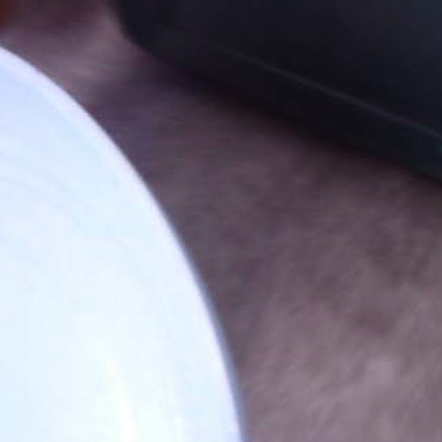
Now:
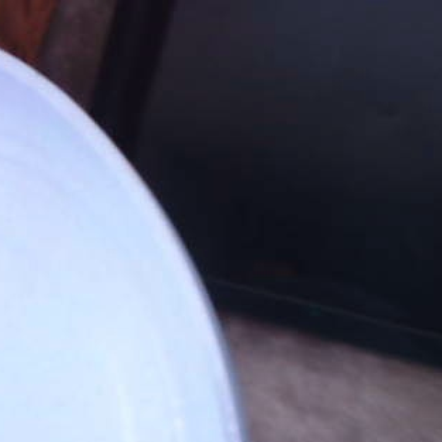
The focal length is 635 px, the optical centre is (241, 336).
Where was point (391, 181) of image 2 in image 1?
out of view
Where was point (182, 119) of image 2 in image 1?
out of view
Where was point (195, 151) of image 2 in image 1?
out of view
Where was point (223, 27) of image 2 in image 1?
out of view
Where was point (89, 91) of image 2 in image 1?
out of view
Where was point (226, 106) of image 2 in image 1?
out of view
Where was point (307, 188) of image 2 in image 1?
out of view
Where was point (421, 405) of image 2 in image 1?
out of view
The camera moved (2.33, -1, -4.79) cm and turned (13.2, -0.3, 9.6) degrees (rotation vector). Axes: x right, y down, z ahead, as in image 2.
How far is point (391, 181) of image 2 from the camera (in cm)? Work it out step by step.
Match in image 1: out of view, so can't triangulate
Depth: about 22.3 cm
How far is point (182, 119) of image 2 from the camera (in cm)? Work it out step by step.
Match in image 1: out of view, so can't triangulate
Depth: about 26.8 cm
